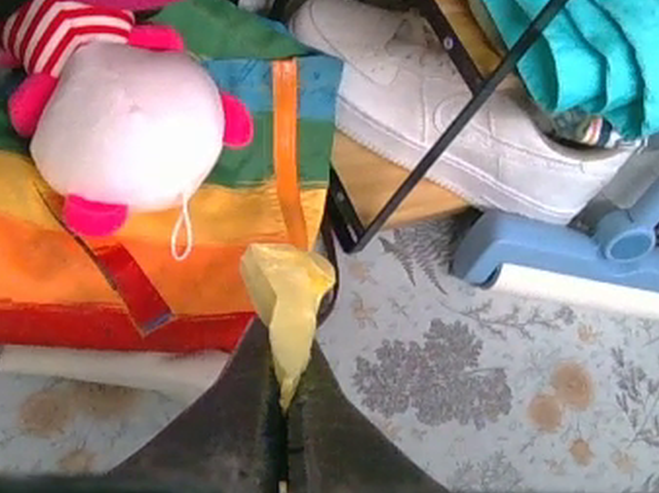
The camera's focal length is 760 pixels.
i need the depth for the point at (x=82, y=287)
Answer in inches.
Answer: 17.8
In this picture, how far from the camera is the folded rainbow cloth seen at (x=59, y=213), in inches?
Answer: 18.7
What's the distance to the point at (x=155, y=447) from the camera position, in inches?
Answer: 3.4
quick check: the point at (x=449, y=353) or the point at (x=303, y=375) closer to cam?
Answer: point at (x=303, y=375)
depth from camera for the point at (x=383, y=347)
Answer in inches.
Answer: 22.7
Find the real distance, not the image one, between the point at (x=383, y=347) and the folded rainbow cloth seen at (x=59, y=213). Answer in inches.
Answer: 10.0
